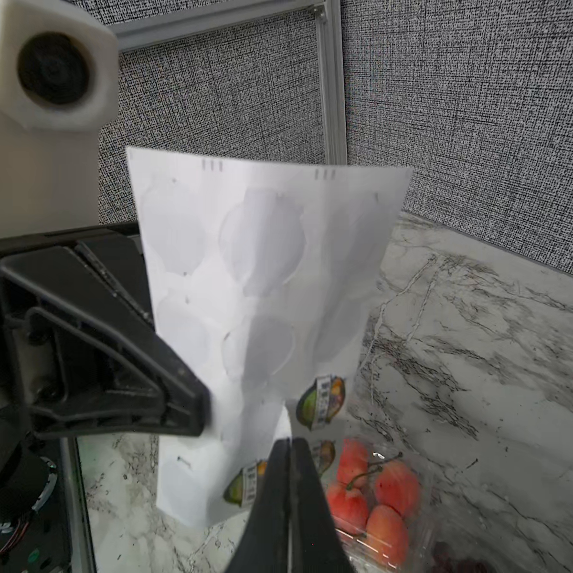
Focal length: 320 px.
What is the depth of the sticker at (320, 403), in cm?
10.1
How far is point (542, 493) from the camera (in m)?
0.316
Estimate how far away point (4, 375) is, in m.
0.115
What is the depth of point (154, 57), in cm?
58.0
